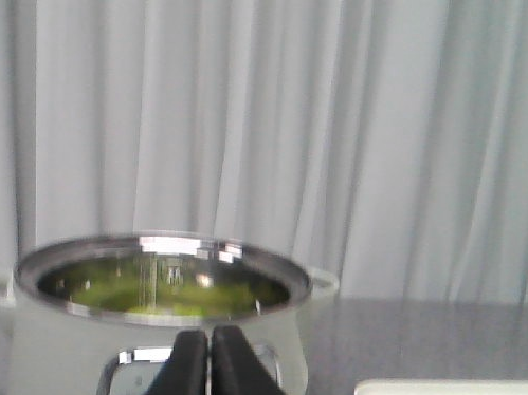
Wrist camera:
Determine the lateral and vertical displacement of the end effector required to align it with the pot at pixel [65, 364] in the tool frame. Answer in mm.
It's 84 mm to the left and 126 mm down in the gripper's frame.

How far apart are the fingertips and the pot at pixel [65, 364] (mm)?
It measures 231 mm.

